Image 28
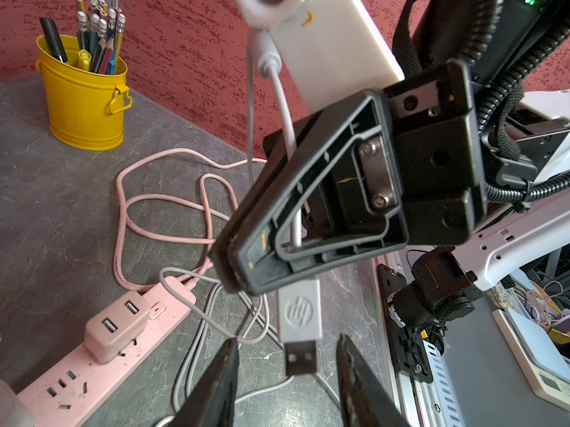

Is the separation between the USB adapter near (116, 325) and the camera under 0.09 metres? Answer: No
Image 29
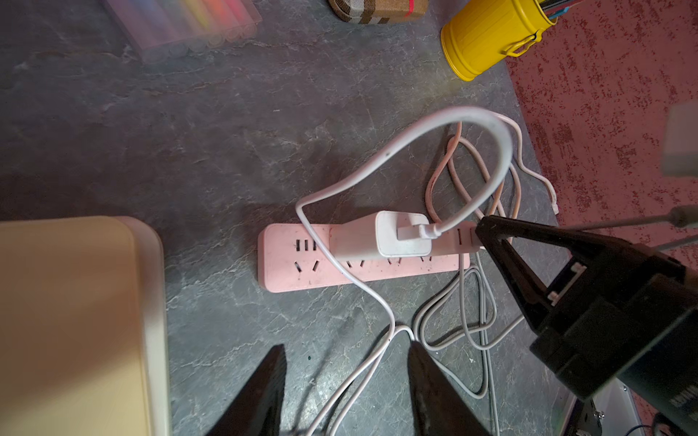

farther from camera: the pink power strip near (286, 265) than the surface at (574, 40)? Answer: No
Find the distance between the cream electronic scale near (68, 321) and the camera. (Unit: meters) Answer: Somewhere near 0.107 metres.
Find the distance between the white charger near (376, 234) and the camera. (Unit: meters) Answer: The depth is 0.140 metres.
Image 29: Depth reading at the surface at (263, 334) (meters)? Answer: The camera is 0.179 metres from the surface at (263, 334).
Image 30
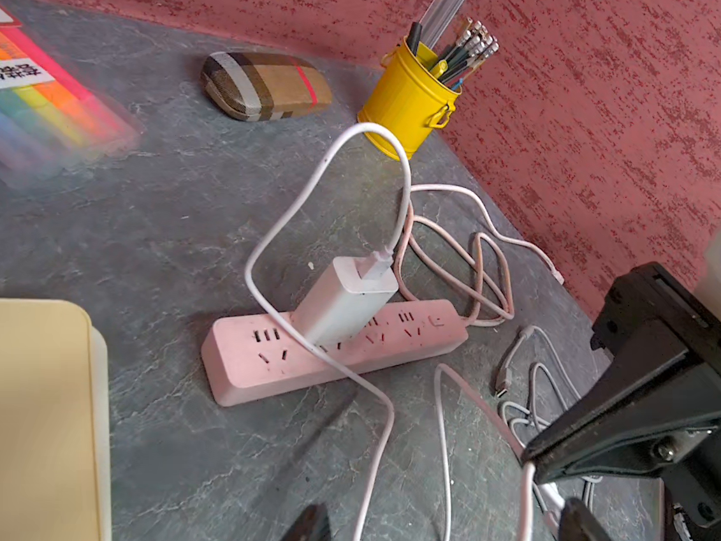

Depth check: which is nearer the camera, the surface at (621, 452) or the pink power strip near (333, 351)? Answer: Should be the surface at (621, 452).
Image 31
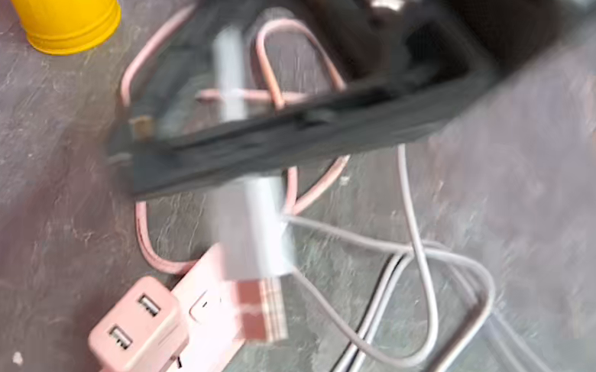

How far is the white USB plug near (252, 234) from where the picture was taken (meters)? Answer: 0.118 metres or so.
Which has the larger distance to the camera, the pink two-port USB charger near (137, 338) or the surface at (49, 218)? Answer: Farther: the surface at (49, 218)
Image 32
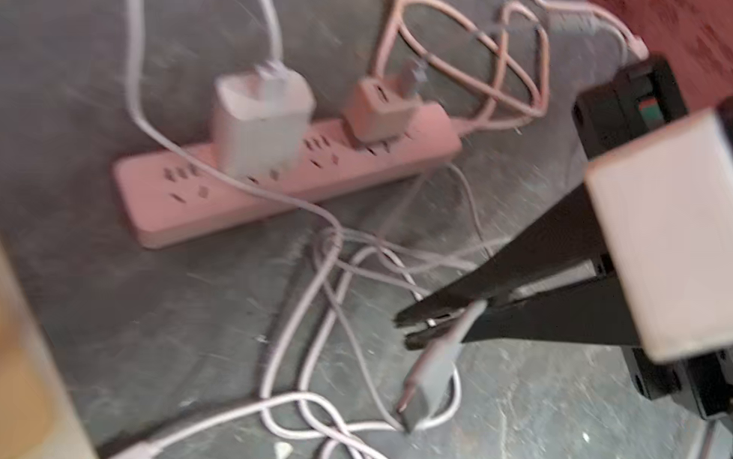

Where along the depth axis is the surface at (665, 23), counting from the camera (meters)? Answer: It's 0.627 metres away.
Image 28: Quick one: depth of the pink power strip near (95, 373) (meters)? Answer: I'd say 0.197 metres.
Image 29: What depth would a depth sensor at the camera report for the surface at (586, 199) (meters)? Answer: I'd estimate 0.524 metres.
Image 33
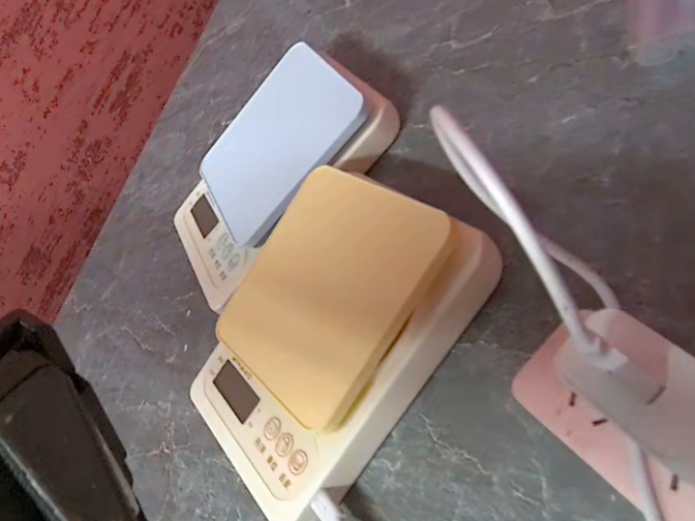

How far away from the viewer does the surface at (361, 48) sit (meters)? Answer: That's 0.558 metres.
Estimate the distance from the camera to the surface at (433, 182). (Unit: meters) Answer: Approximately 0.446 metres.
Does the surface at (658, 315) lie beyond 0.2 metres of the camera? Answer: Yes
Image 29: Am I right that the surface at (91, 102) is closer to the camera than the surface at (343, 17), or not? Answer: Yes
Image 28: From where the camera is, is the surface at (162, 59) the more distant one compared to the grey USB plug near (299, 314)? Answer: Yes
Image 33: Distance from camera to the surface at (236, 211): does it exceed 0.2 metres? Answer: Yes
